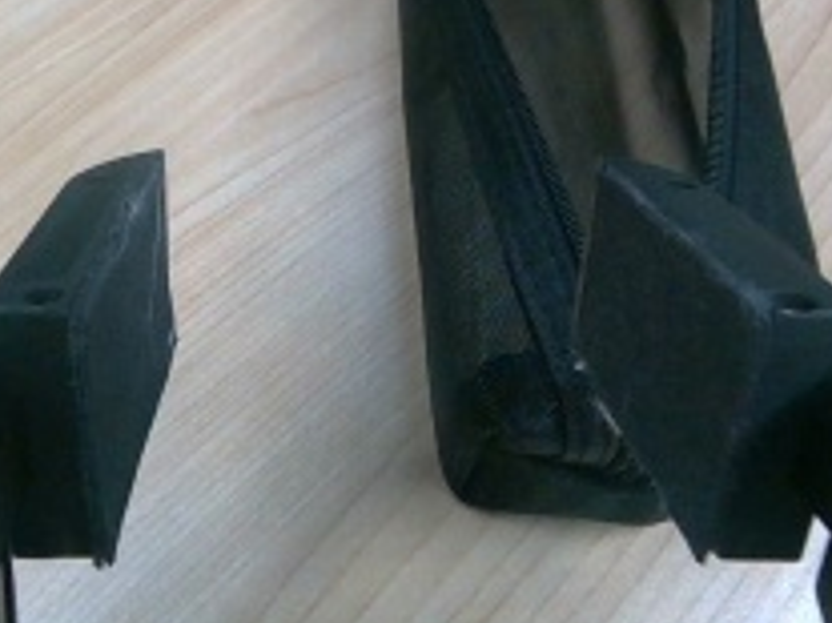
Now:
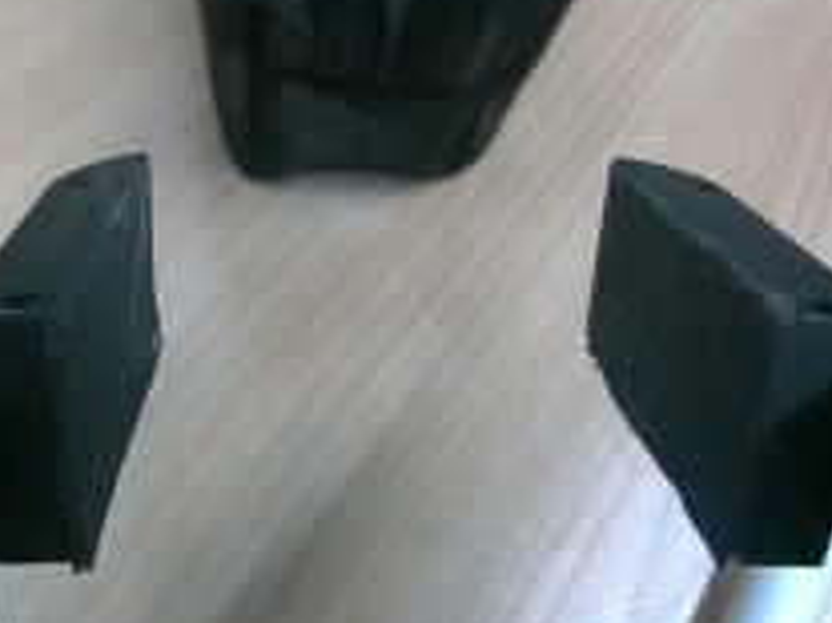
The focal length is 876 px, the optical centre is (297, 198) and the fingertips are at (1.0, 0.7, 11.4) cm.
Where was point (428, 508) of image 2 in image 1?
out of view
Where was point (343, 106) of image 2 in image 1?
[574, 480]
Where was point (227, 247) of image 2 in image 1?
[438, 580]
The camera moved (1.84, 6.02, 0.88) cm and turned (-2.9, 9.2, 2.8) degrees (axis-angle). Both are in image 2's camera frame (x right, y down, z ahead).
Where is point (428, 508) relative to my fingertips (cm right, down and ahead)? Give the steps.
Match in image 1: out of view, so can't triangulate
Depth ~ 15.6 cm
Right of the camera = (x - centre x) * depth / focal length = (428 - 297) * 15.6 / 876 = 2.3 cm
Down from the camera = (y - centre y) * depth / focal length = (508 - 198) * 15.6 / 876 = 5.5 cm
Offset = (right, down, depth) - fingertips = (2.3, 5.5, 15.6) - (1.0, 0.7, 11.4) = (1.3, 4.8, 4.2) cm
If I closed now, would that point be between the fingertips? no
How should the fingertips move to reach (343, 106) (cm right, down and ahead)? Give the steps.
Match in image 1: (574, 480)
Lens distortion: small
With the camera's turn undone = (574, 480) rotated by (2.9, -9.2, -2.8) degrees = (434, 413)
Disparity in y = 413 - 106 = 307 px
Pixels from centre = 413 - 198 = 215 px
Depth = (focal length * move down - pixels from centre * move ahead) / disparity = (876 * 6.02 - 215 * 0.88) / 307 = (5273.52 - 189.2) / 307 = 5084.32 / 307 = 16.6 cm
Right of the camera = (x - centre x) * depth / focal length = (343 - 297) * 16.6 / 876 = 0.9 cm
Down from the camera = (y - centre y) * depth / focal length = (106 - 198) * 16.6 / 876 = -1.7 cm
Offset = (right, down, depth) - fingertips = (0.9, -1.7, 16.6) - (1.0, 0.7, 11.4) = (-0.1, -2.4, 5.2) cm
If I closed now, would that point be between the fingertips? no
